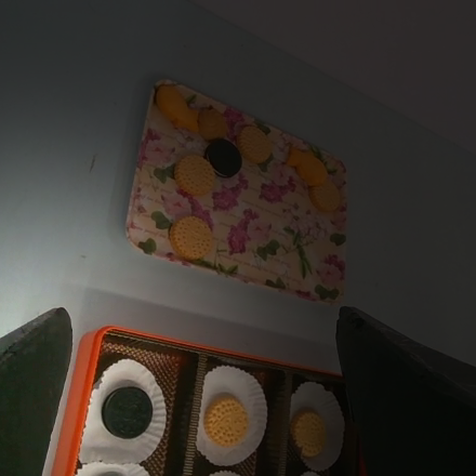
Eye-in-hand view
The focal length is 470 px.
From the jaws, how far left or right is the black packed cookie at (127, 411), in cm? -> left: 7.3
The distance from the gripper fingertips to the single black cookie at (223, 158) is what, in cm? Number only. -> 42.3
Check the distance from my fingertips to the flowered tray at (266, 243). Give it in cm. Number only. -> 42.4
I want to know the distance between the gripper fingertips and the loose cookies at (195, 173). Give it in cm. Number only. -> 39.6
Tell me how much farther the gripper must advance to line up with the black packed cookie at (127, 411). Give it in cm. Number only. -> 8.3
